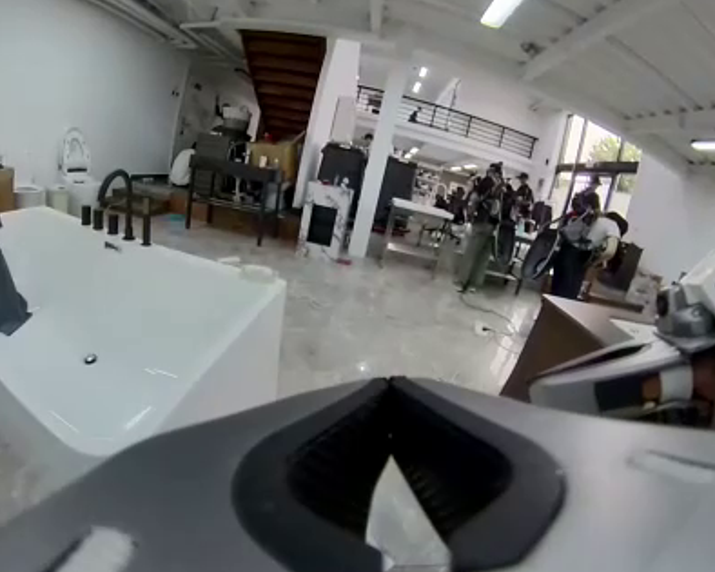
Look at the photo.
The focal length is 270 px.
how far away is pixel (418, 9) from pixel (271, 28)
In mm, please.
Estimated: 1768 millimetres.

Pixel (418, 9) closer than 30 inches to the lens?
No

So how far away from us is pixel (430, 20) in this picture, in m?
That's 1.958 metres.

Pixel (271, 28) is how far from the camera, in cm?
Roughly 234.7 centimetres from the viewpoint.

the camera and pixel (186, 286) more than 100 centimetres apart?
No

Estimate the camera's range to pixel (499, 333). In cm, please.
205.7 centimetres, roughly.

